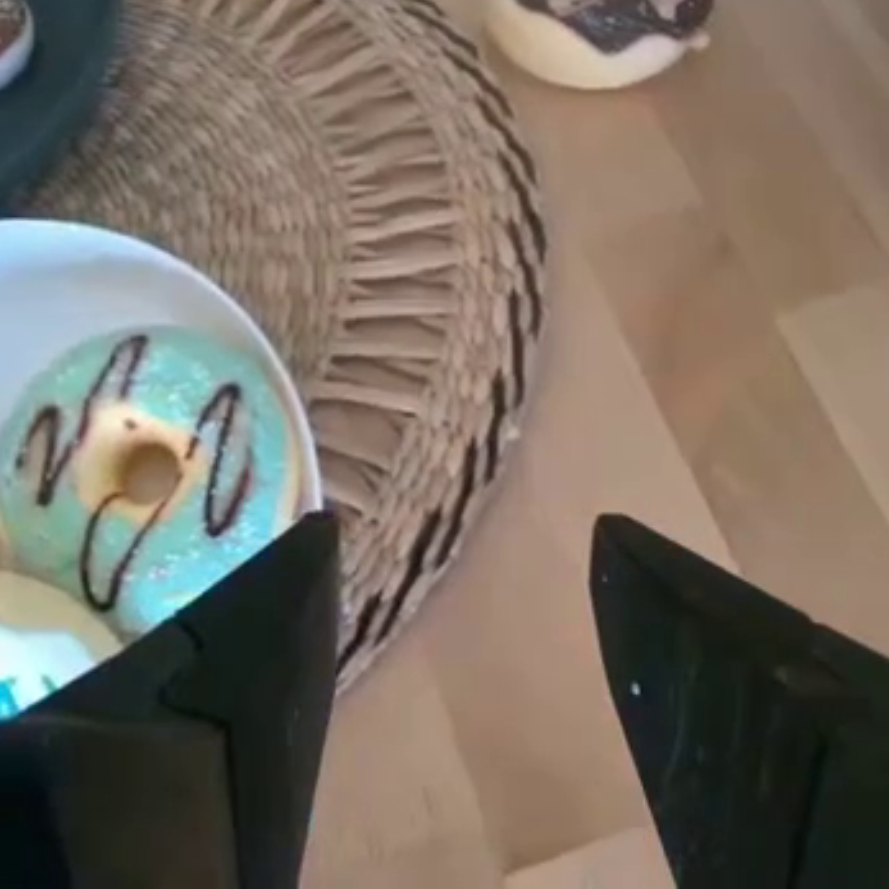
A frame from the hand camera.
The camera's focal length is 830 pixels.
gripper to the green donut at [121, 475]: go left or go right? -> left
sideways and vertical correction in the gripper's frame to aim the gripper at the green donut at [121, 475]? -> Left: 8.2cm / down: 3.3cm.
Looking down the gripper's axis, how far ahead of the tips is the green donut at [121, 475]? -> Approximately 10.3cm.
